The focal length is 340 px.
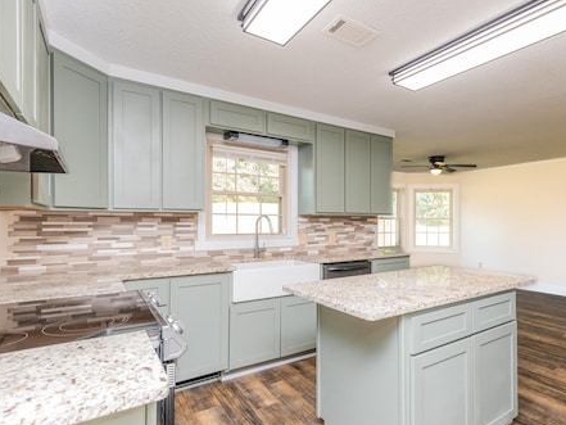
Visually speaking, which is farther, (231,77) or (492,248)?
(492,248)

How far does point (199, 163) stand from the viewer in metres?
2.94

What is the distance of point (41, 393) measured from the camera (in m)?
0.75

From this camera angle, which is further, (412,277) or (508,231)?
(508,231)

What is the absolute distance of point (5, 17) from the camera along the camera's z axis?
1.23 metres

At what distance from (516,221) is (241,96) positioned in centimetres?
539

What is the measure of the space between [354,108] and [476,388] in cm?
259

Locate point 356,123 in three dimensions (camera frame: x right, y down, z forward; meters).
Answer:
(0.86, -1.01, 3.79)

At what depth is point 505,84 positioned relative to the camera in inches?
98.3

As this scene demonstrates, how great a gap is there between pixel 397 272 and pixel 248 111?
6.42 feet

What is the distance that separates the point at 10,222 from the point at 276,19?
2.19 meters

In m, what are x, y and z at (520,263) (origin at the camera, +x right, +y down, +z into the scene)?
(4.31, 0.92, 5.58)

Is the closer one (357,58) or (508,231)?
(357,58)

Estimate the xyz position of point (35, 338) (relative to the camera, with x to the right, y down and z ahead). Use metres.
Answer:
(-0.77, 0.40, 1.16)

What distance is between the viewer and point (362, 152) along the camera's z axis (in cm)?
384

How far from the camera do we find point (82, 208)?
2.40 metres

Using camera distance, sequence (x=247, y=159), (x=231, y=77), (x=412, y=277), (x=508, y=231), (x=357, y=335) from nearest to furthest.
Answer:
(x=357, y=335)
(x=412, y=277)
(x=231, y=77)
(x=247, y=159)
(x=508, y=231)

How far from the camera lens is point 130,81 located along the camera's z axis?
269cm

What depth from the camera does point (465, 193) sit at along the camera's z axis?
659 centimetres

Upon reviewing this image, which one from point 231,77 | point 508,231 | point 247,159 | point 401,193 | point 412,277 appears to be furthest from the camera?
point 401,193

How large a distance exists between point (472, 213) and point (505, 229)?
28.0 inches

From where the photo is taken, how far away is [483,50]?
6.37ft

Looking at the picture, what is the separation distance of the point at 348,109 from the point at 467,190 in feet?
14.8
